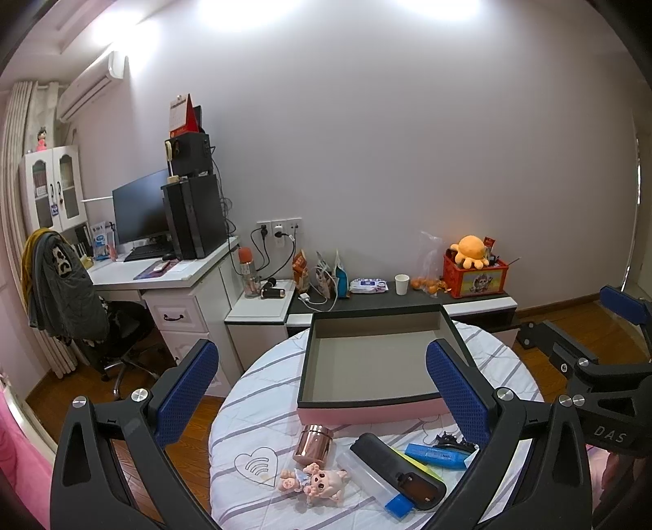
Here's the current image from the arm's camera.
Question: the camera and the spot at pixel (x=346, y=382) less than 70 cm apart?
Answer: yes

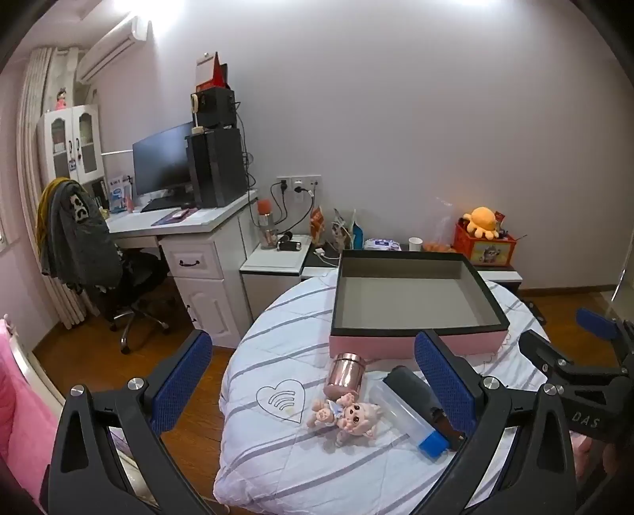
Question: the camera and the spot at pixel (x=345, y=334) less than 43 cm apart?
Answer: yes

